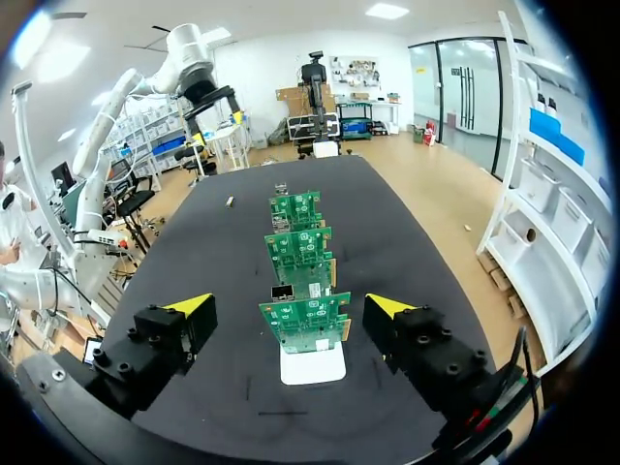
I'd like the distance from the camera to pixel (420, 273). A rough figure will do.
approximately 0.3 m
Distance of pixel (305, 343) from the lens? A rough figure will do.
approximately 0.2 m
Report the depth value at pixel (282, 344). A rough figure will do.
approximately 0.2 m
Need to know how much deeper pixel (332, 131) is than pixel (328, 147). A rough figure will do.
approximately 0.8 m
From the viewpoint of this shot, is pixel (435, 200) under 3 m away?
yes
What is the direct line distance between pixel (305, 343) and pixel (420, 273)? A rough figure will do.
approximately 0.2 m
Give me the range from the camera to pixel (305, 122). A rough figure will do.
approximately 2.9 m
Not the pixel distance, the real one: how far is pixel (435, 200) from pixel (282, 344)? A rough figure will do.
approximately 2.1 m
